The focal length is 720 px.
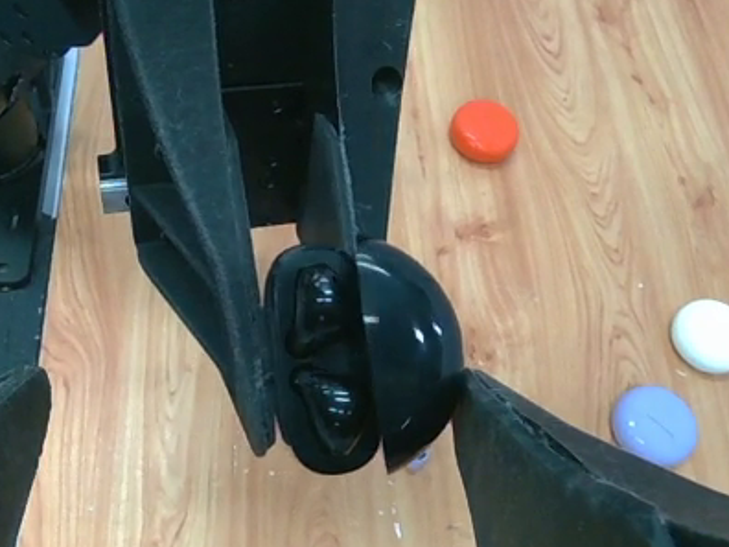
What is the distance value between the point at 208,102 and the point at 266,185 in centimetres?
5.3

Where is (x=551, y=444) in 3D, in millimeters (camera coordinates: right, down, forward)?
(26, 24, 105)

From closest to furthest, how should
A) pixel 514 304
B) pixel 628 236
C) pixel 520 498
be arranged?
pixel 520 498 → pixel 514 304 → pixel 628 236

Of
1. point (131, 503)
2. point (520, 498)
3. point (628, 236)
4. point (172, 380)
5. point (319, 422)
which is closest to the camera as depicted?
point (520, 498)

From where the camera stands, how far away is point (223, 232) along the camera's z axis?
0.159 m

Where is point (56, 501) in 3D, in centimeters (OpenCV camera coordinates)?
(-17.1, 12.7, 37.7)

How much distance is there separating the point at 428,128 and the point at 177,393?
0.270m

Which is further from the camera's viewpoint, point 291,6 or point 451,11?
point 451,11

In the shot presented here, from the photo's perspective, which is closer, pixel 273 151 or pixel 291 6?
pixel 291 6

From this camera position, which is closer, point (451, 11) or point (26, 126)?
point (26, 126)

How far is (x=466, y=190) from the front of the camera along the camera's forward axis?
0.525 meters

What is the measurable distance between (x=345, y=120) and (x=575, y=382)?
1.157 ft

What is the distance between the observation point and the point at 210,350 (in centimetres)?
18.4

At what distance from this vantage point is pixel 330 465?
149 mm

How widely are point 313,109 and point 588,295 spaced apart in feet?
1.190

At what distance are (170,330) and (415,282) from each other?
32.0 centimetres

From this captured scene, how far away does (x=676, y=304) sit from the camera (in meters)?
0.516

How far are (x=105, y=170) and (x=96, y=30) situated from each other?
0.310 feet

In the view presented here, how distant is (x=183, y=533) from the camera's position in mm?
384

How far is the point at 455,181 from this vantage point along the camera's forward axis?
52.7 centimetres

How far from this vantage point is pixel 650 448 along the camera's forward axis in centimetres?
44.4

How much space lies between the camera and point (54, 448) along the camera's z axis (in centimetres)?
38.9

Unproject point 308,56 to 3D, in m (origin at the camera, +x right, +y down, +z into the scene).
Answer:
(-0.015, -0.055, 0.183)
